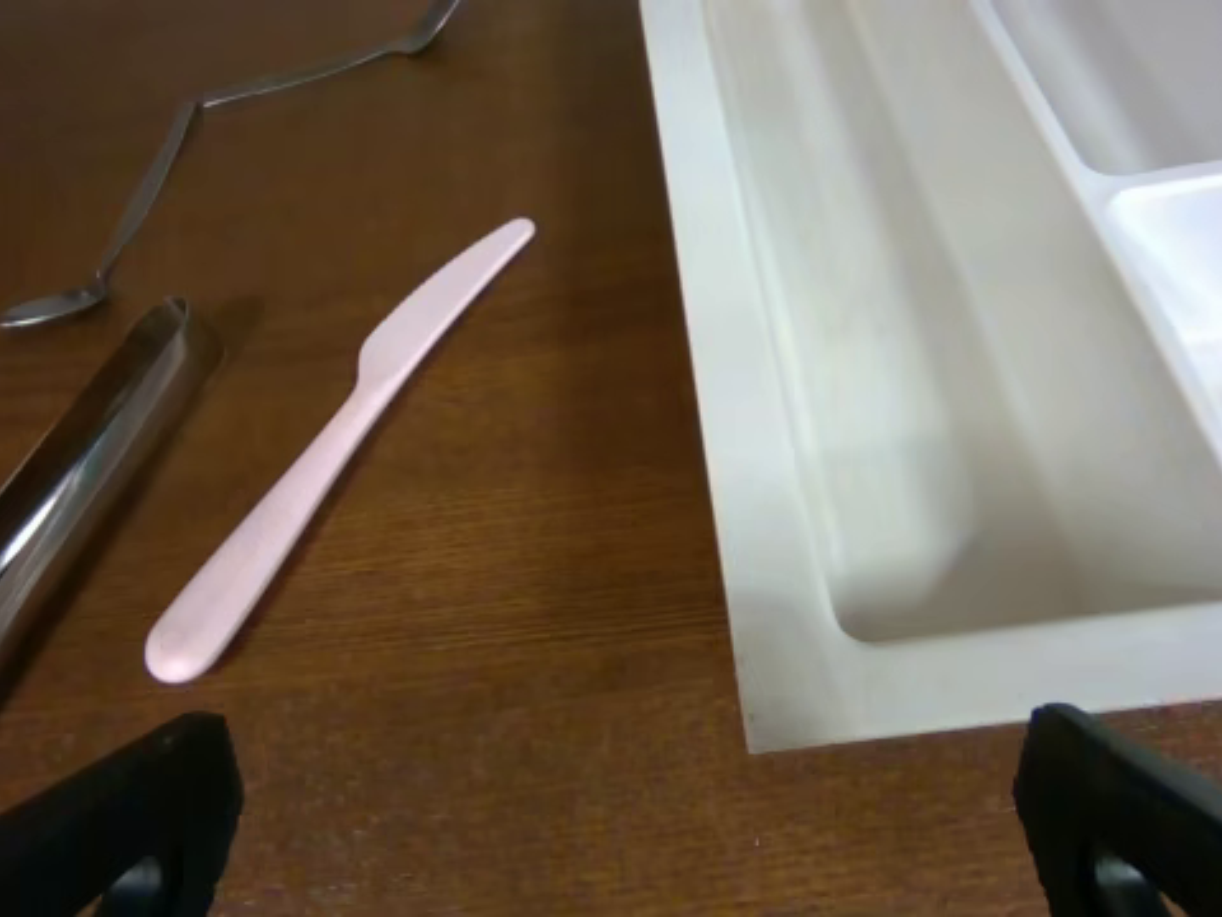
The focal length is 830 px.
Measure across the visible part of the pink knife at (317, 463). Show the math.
Actual size ≈ 16.4 cm
Edge pixels: (158, 678), (487, 237)
Apparent size = √((487 - 158)² + (678 - 237)²) = 550 px
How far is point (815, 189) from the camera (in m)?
0.267
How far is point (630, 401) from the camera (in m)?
0.237
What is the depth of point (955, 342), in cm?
22.8
